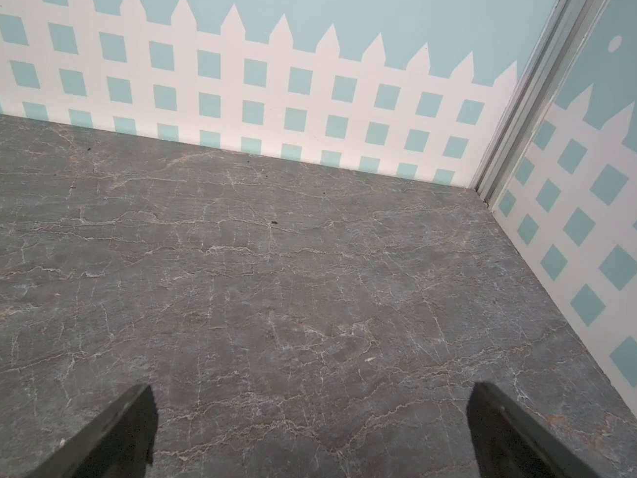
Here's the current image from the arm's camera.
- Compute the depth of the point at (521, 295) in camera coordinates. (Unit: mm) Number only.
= 325
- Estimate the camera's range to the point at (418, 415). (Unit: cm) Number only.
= 22.1
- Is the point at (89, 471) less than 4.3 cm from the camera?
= No
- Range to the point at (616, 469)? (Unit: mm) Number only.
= 218
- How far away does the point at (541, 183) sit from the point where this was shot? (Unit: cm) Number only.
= 42.3
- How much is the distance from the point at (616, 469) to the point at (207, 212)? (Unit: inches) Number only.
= 14.1
